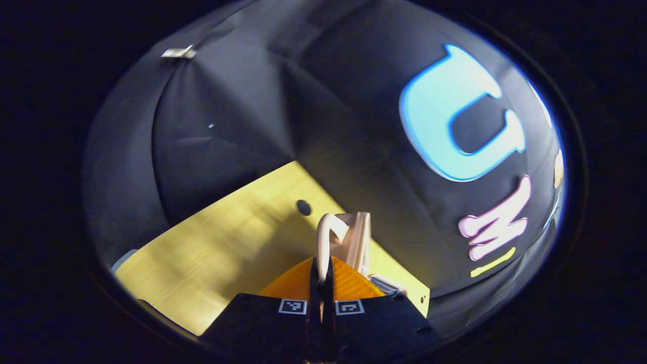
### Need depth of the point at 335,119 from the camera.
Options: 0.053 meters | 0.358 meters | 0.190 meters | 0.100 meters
0.358 meters

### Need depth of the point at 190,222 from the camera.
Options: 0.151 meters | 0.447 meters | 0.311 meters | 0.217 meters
0.217 meters

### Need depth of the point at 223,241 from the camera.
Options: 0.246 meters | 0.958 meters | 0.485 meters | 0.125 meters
0.246 meters

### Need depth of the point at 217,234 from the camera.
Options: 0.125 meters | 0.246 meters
0.246 meters

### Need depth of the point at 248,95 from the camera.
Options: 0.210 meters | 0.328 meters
0.328 meters

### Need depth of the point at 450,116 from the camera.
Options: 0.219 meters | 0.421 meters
0.219 meters

